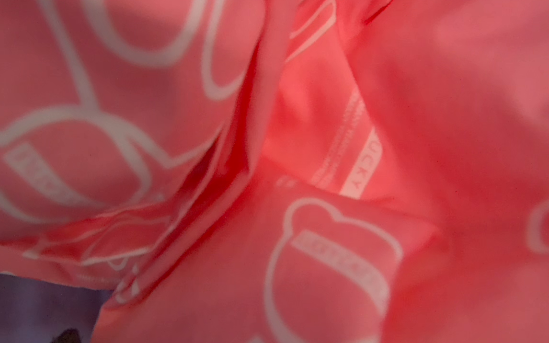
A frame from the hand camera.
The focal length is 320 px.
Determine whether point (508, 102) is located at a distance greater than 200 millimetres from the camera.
No
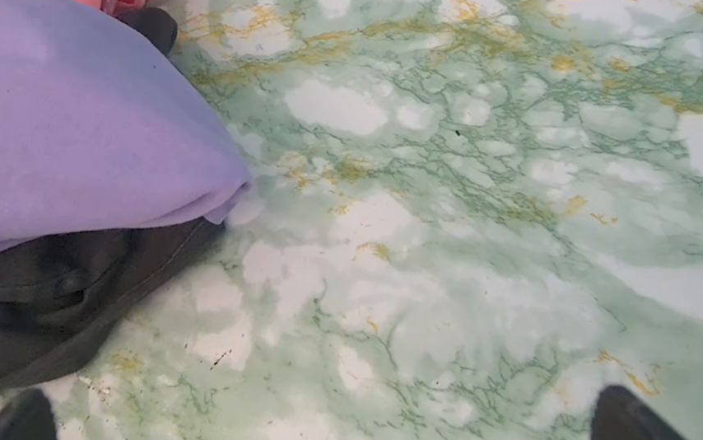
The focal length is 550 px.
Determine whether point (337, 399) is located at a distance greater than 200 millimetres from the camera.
Yes
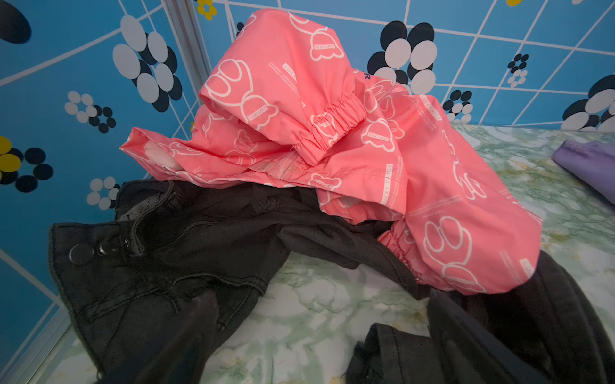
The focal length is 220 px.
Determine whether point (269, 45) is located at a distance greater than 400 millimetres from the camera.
No
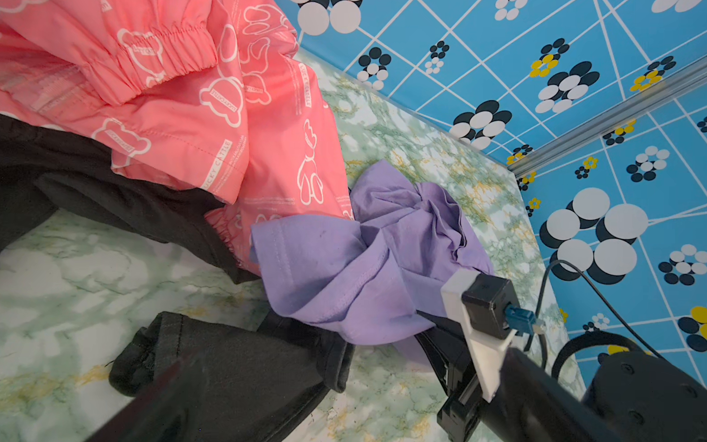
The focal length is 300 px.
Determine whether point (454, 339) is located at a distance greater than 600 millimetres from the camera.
No
